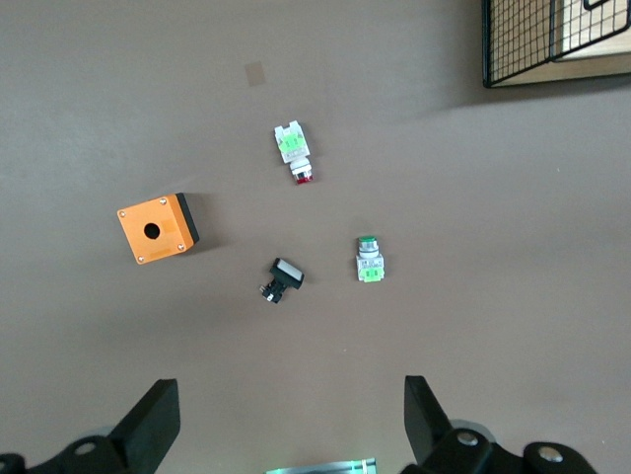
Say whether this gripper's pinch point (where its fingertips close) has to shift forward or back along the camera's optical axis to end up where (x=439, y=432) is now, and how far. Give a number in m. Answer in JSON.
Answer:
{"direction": "back", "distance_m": 0.051}

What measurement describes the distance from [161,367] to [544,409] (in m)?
0.645

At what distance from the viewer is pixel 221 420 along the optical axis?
0.638 m

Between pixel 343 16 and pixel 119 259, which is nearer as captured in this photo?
pixel 343 16

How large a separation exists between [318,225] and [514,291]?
324 mm

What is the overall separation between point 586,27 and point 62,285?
0.725 meters

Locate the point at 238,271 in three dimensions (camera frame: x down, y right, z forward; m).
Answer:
(0.045, -0.122, 0.582)

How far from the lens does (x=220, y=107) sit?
20.88 inches

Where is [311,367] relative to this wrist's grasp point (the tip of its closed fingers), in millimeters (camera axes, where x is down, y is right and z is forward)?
(143, -2, 456)

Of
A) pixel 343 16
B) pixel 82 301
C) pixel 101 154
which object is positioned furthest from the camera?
pixel 82 301

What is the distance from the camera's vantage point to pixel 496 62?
0.501 meters

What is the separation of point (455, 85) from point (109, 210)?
528mm

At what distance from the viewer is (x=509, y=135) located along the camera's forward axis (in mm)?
545

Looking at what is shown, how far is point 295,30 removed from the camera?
20.09 inches

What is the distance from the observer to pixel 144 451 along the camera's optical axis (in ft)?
0.393

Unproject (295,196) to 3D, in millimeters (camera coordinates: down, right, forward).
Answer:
(-66, -34, 559)

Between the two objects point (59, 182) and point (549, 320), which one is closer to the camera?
point (59, 182)

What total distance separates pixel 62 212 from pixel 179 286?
0.201 meters

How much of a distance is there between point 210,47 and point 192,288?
346 mm

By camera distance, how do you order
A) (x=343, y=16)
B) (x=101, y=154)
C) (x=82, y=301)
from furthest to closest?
(x=82, y=301), (x=101, y=154), (x=343, y=16)

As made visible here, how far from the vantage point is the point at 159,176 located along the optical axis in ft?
1.803

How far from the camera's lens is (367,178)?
1.821ft

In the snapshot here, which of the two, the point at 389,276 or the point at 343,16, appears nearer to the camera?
the point at 343,16

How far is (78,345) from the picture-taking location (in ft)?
1.984

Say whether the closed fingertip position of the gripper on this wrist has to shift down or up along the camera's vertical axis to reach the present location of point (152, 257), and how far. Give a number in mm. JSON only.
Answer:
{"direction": "up", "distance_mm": 41}

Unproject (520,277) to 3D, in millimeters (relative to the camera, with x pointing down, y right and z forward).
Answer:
(57, 314, 592)

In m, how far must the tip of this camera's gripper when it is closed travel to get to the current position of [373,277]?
0.406
